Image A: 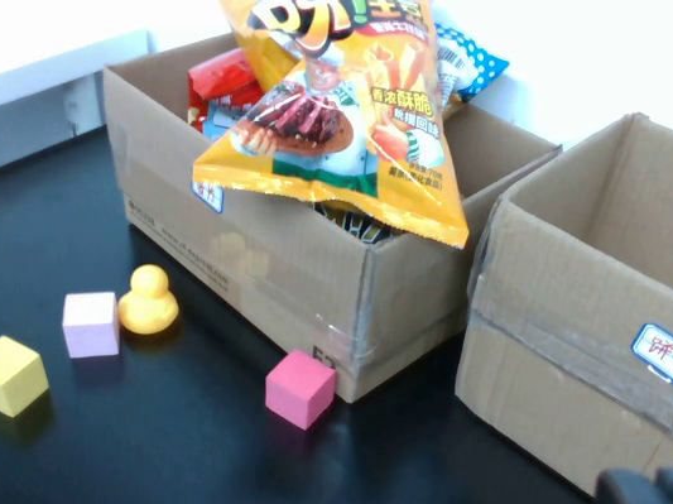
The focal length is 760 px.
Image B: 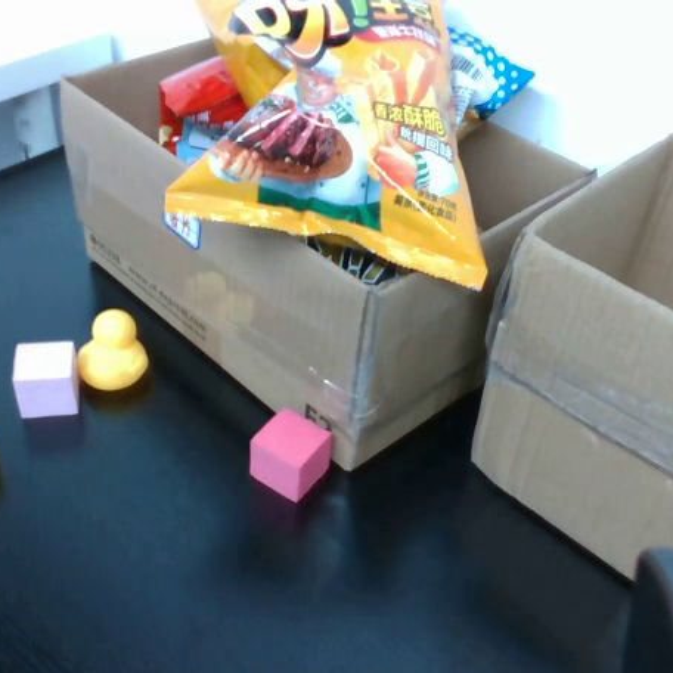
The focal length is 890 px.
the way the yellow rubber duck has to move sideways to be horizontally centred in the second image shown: right.
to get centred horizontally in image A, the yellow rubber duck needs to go right.
